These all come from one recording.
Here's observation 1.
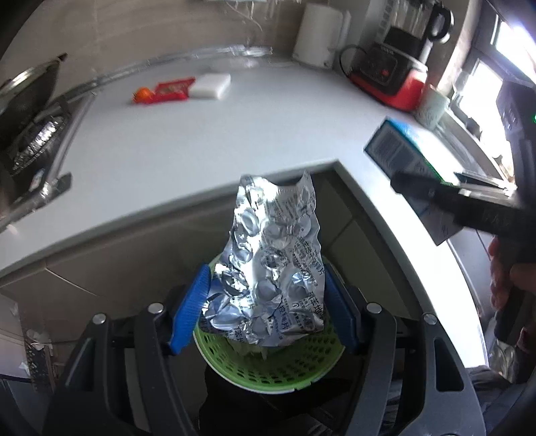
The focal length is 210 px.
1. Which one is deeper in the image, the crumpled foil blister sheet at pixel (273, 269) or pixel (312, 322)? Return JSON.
{"value": "crumpled foil blister sheet at pixel (273, 269)"}
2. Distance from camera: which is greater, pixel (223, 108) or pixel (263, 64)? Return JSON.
{"value": "pixel (263, 64)"}
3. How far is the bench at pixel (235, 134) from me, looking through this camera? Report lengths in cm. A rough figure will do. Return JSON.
{"value_cm": 27}
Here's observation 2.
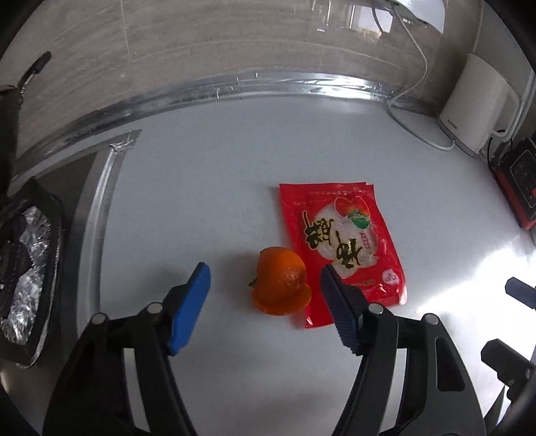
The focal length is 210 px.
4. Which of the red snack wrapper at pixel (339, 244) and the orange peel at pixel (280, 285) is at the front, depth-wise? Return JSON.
{"value": "orange peel"}
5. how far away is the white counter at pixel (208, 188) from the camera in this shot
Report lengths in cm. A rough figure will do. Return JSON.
{"value_cm": 18}
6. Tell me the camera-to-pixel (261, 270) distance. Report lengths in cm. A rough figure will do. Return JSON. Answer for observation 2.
{"value_cm": 11}
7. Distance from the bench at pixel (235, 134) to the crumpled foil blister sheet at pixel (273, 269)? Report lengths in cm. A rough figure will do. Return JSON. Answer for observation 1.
{"value_cm": 22}
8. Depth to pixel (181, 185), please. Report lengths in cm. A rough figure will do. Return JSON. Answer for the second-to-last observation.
{"value_cm": 21}
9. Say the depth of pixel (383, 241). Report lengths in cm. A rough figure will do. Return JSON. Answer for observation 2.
{"value_cm": 15}
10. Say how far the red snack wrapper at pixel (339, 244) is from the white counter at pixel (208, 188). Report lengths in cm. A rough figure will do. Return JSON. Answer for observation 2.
{"value_cm": 12}
